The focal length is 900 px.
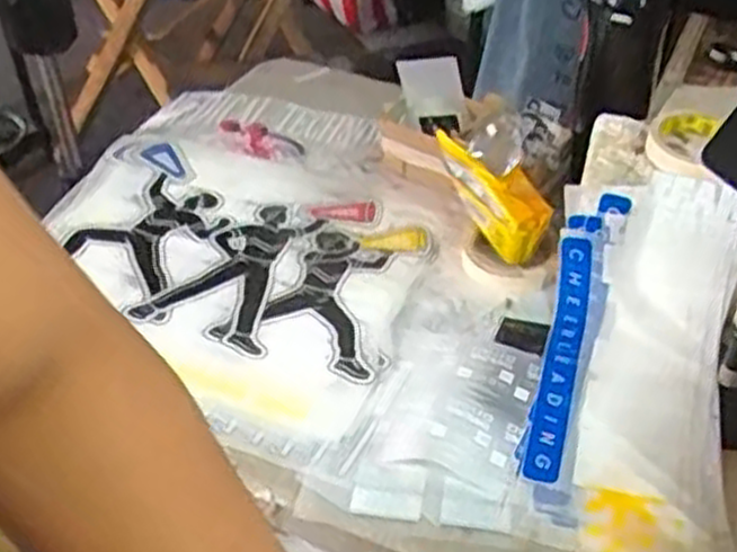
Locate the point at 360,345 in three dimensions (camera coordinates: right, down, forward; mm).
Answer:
(-7, 60, 778)

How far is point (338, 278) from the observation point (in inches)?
32.99

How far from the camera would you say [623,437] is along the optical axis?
0.691m

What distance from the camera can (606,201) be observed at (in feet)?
2.505

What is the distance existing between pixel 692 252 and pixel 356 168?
415 millimetres

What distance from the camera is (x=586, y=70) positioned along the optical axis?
0.977 metres

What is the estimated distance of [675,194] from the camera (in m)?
0.732

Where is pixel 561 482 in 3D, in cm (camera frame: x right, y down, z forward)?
(14.5, 15.5, 65.8)

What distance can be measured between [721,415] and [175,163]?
2.018ft

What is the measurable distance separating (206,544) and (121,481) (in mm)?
41

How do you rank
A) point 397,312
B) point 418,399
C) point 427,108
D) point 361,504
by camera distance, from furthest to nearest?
point 427,108, point 397,312, point 418,399, point 361,504

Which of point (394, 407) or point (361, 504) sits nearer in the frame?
point (361, 504)

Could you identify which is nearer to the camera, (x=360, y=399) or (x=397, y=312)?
(x=360, y=399)

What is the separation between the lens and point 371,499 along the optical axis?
0.650 metres

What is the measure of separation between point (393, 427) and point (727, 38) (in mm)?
947

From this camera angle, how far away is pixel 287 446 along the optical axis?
27.44 inches

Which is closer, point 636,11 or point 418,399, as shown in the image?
point 418,399

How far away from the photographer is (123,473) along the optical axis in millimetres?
354

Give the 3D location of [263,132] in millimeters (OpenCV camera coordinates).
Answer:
(-122, -167, 1067)

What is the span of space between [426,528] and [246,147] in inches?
22.14

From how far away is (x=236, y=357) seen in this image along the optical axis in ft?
2.507

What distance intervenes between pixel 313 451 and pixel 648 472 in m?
0.257

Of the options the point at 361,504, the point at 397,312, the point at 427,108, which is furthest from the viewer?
the point at 427,108
